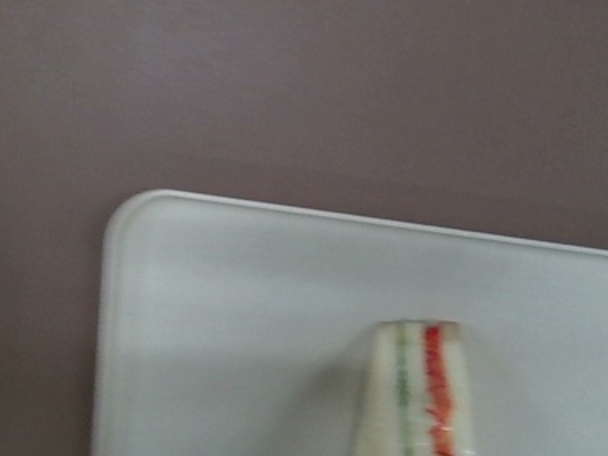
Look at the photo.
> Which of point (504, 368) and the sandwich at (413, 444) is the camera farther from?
point (504, 368)
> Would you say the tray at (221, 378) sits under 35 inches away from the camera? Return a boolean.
true
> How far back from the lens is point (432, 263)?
~14.4 inches
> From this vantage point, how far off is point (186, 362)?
~14.4 inches
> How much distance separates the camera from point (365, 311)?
~14.5 inches
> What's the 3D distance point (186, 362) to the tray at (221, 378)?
~0.9 inches
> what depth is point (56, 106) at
~13.5 inches
